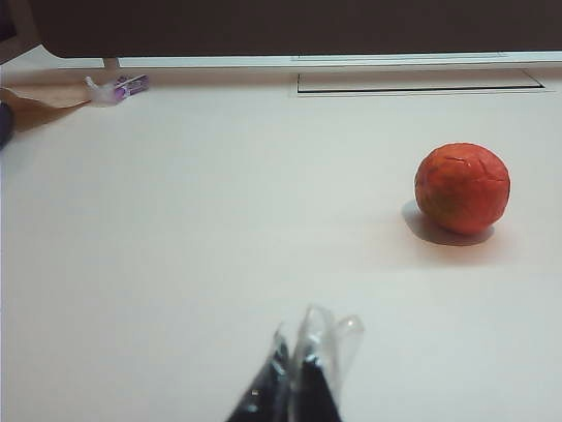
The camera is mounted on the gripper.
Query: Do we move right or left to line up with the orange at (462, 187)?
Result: right
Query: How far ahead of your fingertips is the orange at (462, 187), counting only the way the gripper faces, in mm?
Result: 242 mm
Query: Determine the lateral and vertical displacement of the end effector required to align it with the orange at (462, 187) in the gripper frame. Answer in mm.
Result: 100 mm right and 101 mm down
